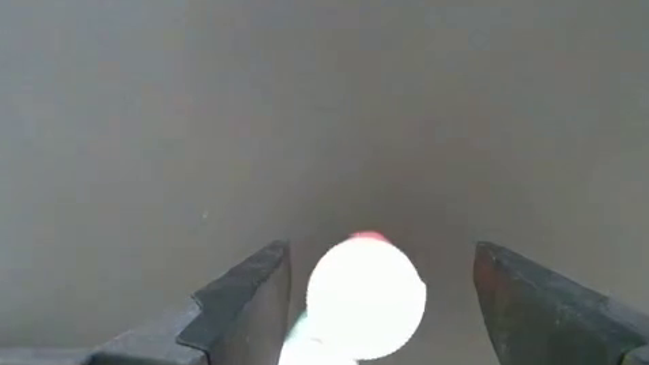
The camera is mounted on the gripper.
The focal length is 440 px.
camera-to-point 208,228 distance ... 16.8 centimeters
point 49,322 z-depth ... 17.3 centimeters
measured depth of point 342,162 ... 16.4 centimeters
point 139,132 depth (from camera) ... 17.3 centimeters
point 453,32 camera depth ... 16.1 centimeters
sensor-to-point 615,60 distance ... 15.4 centimeters
